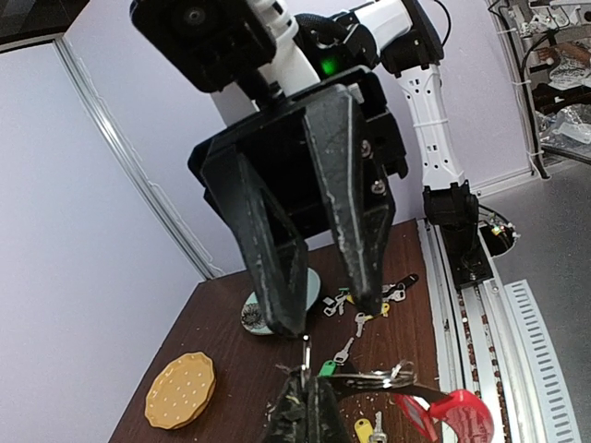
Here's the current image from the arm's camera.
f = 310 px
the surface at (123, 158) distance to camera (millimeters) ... 813
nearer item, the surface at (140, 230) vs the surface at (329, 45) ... surface at (329, 45)
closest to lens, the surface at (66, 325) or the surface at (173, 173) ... surface at (66, 325)
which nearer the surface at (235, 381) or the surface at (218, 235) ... surface at (235, 381)
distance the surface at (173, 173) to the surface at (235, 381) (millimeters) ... 598
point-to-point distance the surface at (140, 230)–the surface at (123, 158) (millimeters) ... 227
